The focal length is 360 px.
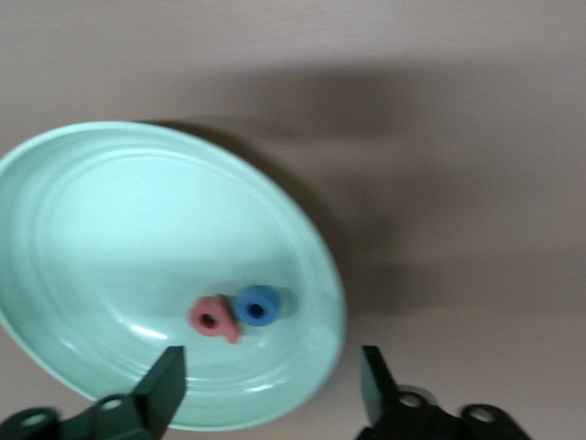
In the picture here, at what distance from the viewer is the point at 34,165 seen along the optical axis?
166 mm

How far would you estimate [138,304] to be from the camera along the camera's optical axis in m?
0.216

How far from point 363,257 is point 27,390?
0.284 metres

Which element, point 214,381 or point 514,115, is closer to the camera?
point 514,115

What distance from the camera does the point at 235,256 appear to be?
19.3 cm

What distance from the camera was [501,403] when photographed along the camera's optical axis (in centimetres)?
22.6

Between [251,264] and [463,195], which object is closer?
[463,195]

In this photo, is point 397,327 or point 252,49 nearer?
point 252,49

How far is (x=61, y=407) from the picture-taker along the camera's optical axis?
281 millimetres

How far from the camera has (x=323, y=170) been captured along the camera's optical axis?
6.75 inches

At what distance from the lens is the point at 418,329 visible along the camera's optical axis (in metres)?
0.207

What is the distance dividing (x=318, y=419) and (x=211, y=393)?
8.0cm

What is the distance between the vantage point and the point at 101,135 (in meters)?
0.153

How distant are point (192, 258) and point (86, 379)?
0.117m

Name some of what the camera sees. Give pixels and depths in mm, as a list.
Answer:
- green plate (81, 228): 196 mm

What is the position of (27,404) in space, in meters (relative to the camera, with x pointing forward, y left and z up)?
(0.285, 0.217, -0.146)

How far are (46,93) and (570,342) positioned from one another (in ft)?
1.008

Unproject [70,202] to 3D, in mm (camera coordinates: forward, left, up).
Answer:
(187, 120, 12)
